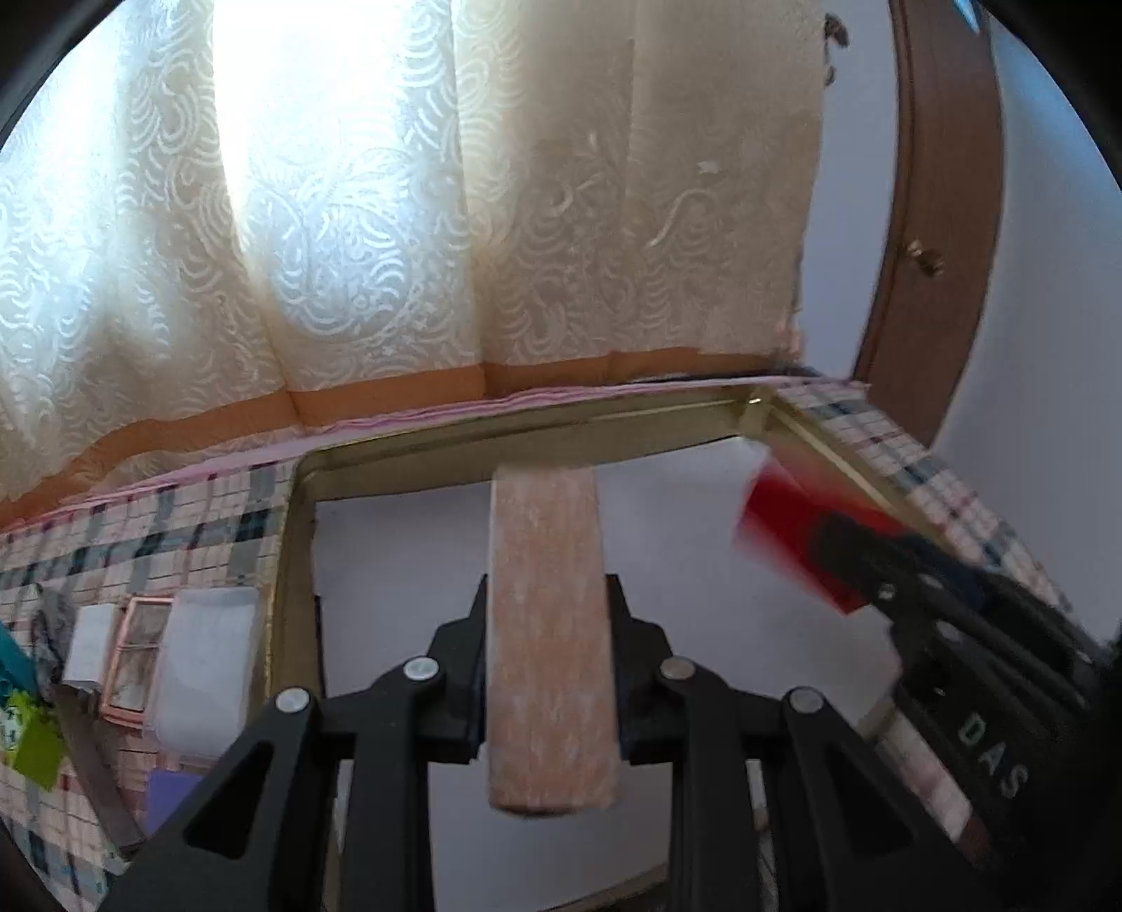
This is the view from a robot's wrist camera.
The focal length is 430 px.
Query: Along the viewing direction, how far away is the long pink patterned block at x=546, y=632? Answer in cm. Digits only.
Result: 7.9
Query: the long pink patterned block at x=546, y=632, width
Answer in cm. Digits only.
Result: 2.4
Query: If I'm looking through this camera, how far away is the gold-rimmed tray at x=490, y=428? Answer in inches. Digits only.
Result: 8.7
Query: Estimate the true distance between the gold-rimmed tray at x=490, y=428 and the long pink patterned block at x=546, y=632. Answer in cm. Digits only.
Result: 15.5
